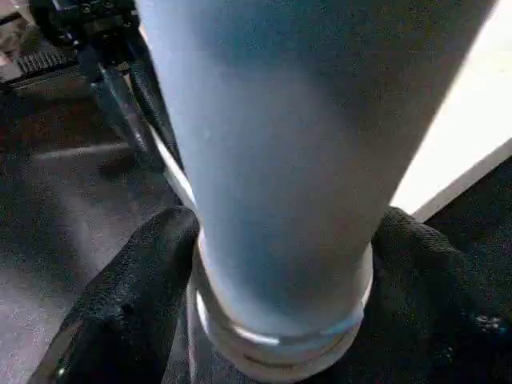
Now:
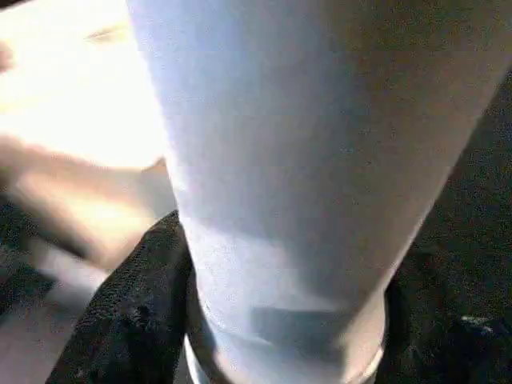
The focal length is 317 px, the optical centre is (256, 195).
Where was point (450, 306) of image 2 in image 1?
on the gripper
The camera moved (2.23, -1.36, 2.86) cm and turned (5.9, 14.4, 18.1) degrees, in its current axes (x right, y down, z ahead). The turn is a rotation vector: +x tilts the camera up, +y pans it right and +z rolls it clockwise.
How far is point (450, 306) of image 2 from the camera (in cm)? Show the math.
Same point in image 1: it moves with the camera, so can't triangulate
Depth by eye: about 6.4 cm
